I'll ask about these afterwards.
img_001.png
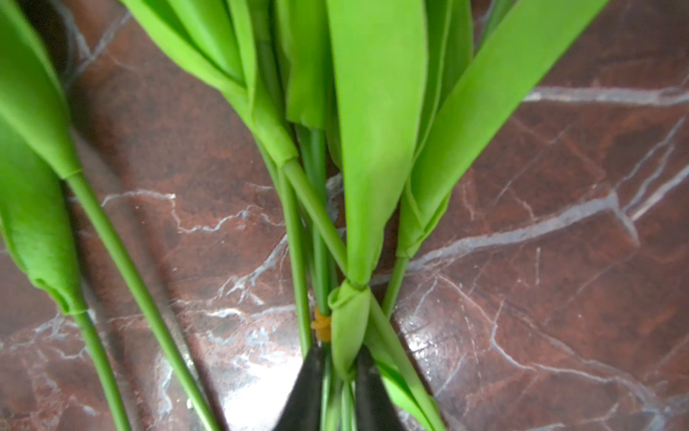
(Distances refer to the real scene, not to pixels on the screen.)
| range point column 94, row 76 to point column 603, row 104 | 0.19 m |
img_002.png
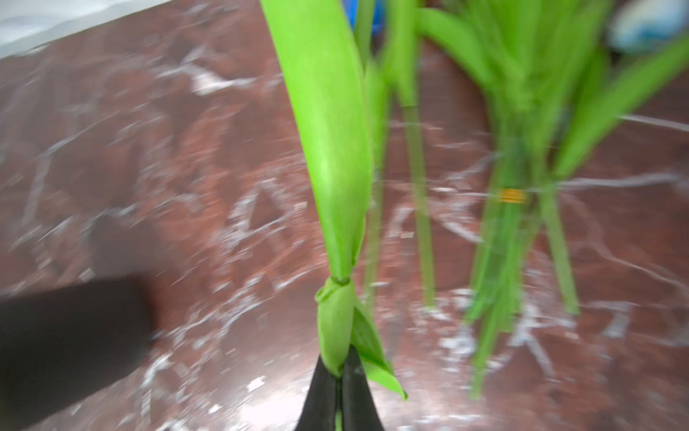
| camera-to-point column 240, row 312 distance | 0.24 m |
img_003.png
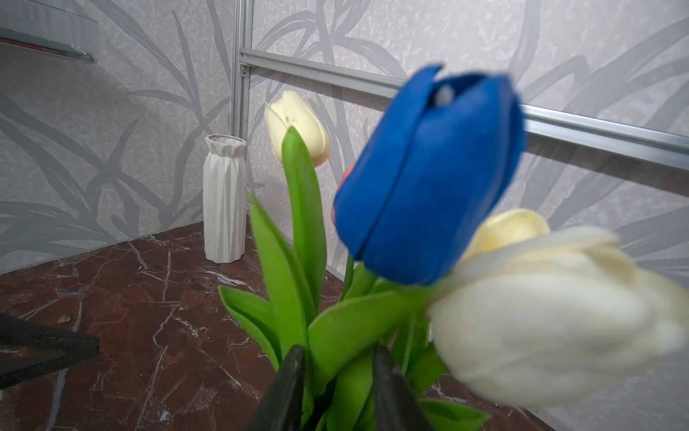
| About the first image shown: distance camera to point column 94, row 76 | 0.09 m |
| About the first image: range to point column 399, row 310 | 0.10 m |
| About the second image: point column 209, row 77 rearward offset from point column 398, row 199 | 0.04 m |
